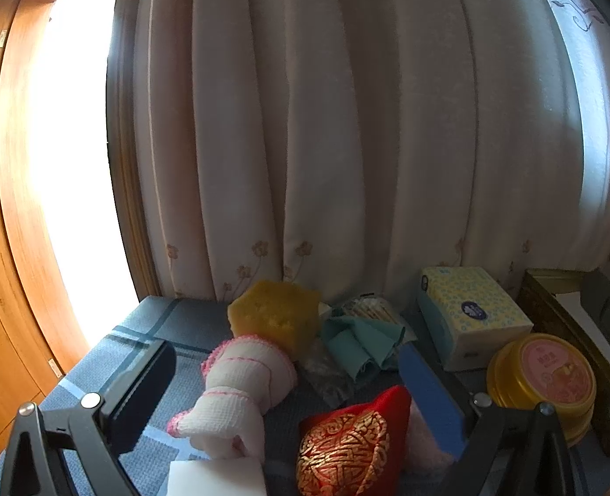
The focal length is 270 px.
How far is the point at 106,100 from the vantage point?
0.941 feet

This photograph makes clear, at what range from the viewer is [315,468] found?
105mm

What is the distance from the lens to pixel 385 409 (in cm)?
12.4

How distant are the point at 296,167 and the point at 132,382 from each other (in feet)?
0.700

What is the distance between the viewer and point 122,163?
317 mm

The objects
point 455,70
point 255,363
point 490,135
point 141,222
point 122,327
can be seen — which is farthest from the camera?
point 141,222

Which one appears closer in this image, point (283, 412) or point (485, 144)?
point (283, 412)

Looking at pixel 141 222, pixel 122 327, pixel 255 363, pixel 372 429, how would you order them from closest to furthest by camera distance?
pixel 372 429 → pixel 255 363 → pixel 122 327 → pixel 141 222

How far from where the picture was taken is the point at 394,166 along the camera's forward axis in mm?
251

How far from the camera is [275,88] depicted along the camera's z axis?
237mm

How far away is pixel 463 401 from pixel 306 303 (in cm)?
15.6

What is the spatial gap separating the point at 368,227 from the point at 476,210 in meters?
0.134

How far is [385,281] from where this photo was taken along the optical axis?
303mm

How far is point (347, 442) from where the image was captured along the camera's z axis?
11.3 cm

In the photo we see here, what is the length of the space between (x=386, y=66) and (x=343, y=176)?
122 millimetres

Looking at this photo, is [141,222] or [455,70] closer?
[455,70]

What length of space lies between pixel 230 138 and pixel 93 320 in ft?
3.692

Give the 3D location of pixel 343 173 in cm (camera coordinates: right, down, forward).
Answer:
(3.7, -7.1, 24.8)

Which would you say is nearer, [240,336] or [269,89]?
[240,336]

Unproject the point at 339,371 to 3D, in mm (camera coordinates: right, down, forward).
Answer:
(27, 93, 187)

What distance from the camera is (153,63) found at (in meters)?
0.189

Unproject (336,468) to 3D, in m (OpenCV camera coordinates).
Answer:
(0.018, 0.109, 0.100)

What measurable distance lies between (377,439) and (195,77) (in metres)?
0.308
